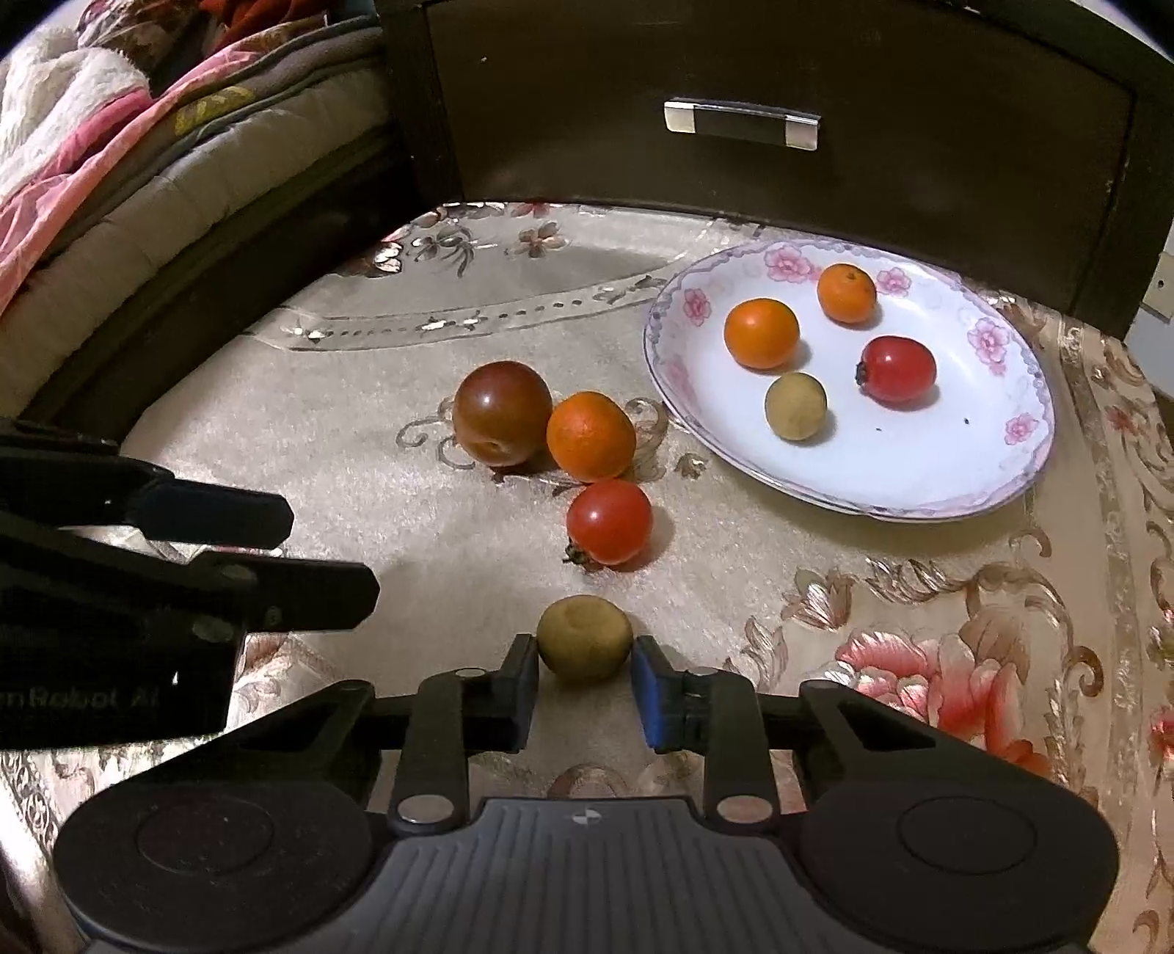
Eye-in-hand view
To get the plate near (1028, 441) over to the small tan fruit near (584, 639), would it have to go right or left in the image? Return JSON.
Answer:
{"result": "left"}
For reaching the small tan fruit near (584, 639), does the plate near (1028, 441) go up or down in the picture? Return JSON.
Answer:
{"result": "down"}
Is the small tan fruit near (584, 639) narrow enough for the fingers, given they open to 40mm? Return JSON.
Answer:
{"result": true}
